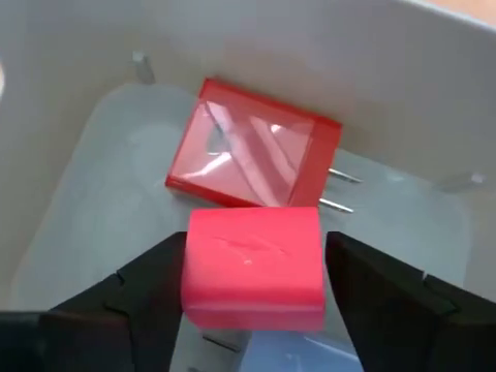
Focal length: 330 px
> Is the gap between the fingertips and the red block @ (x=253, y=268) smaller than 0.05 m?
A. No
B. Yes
B. Yes
